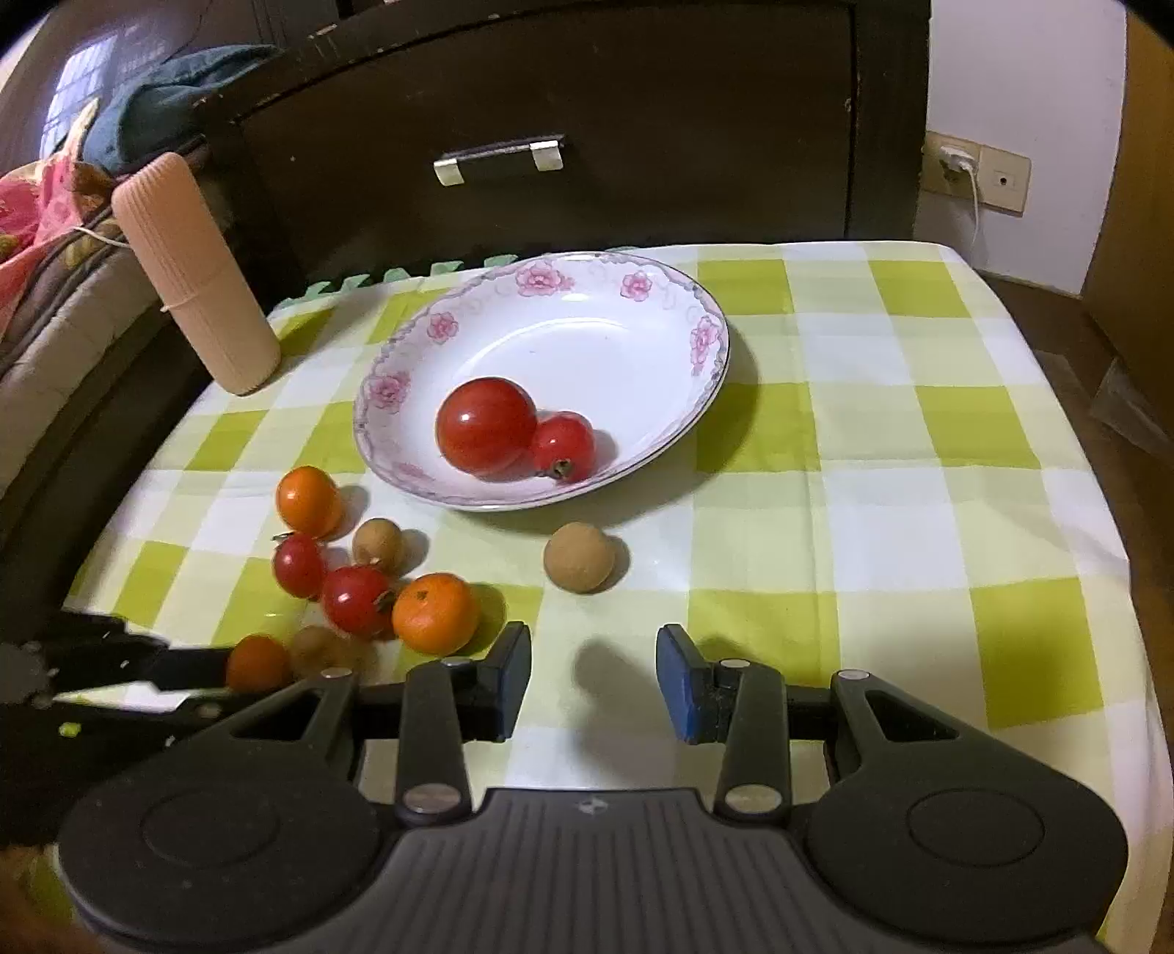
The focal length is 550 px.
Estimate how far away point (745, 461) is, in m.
0.228
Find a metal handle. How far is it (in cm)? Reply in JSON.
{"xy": [515, 157], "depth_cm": 29.2}
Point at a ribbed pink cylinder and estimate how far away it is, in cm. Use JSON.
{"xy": [181, 273], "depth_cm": 24.6}
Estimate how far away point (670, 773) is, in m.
0.161
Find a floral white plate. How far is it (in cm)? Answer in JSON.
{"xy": [617, 339], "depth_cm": 27.9}
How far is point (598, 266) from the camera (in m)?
0.288
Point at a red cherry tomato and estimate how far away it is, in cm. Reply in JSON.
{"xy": [486, 422], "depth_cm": 21.4}
